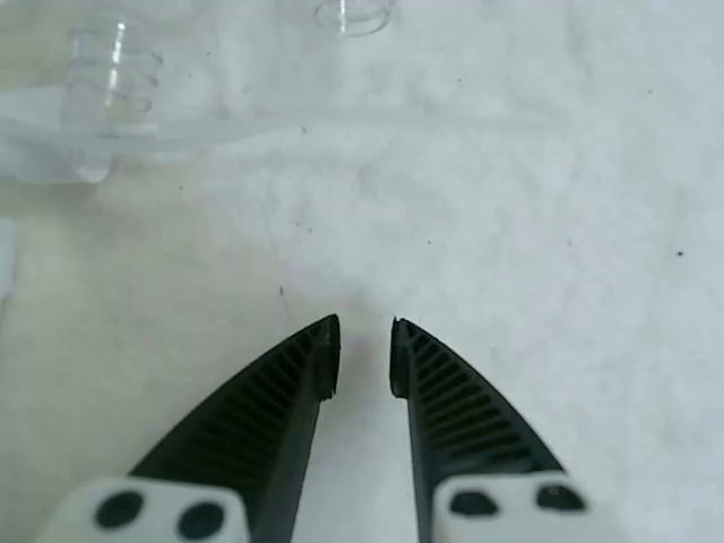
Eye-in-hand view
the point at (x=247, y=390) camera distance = 4.1 in.
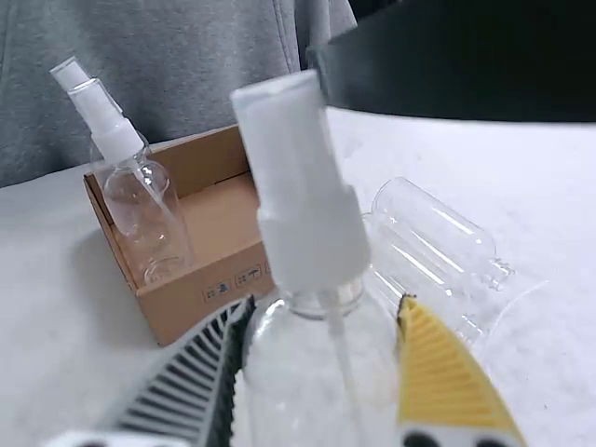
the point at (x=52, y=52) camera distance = 15.5 in.
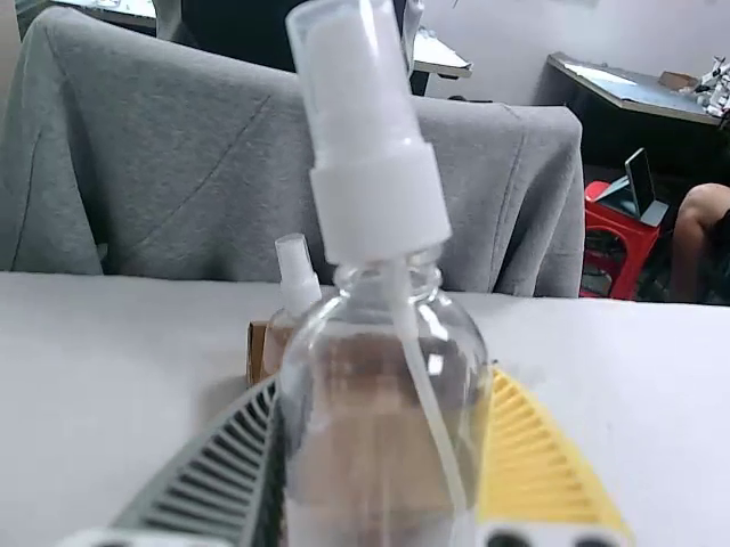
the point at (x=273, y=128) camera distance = 16.9 in.
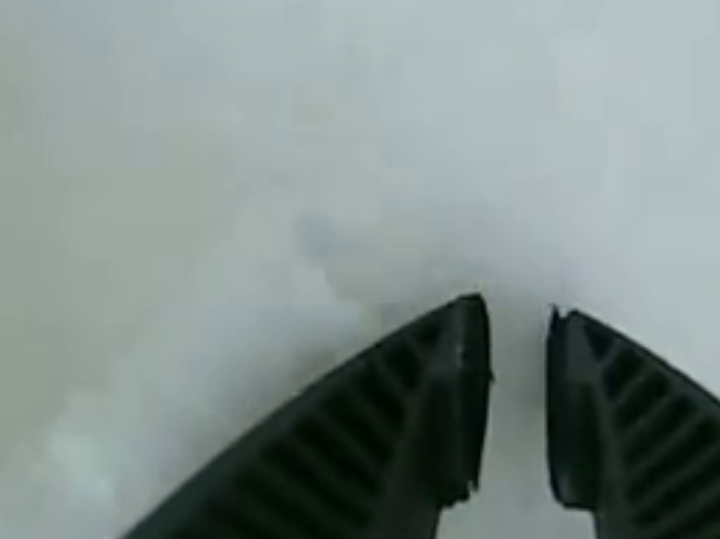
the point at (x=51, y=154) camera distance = 6.2 in.
